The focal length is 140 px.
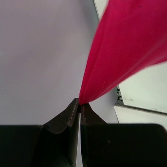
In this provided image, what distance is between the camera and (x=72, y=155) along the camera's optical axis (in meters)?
0.073

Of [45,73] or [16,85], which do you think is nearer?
[16,85]

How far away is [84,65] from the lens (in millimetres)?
334

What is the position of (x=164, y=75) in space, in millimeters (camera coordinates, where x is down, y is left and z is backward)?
(-20, -184, -306)

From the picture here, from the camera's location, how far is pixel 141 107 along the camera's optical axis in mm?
413

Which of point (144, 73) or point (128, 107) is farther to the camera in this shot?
point (128, 107)

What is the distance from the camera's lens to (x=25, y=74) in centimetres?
22.3

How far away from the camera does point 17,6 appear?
20.5 centimetres

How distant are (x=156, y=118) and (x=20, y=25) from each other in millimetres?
415

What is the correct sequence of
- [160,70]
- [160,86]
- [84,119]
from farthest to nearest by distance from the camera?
[160,86] > [160,70] > [84,119]

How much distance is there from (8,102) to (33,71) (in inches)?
2.46

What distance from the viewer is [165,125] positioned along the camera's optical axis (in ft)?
1.297

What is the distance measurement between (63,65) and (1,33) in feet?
0.398

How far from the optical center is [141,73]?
1.111 feet

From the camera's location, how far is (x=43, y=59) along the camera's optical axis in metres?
0.245

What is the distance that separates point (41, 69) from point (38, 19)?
85 millimetres

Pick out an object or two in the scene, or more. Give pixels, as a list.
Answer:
- crimson fabric [139, 38]

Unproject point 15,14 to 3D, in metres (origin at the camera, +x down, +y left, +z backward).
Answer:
(-0.103, 0.101, -0.204)
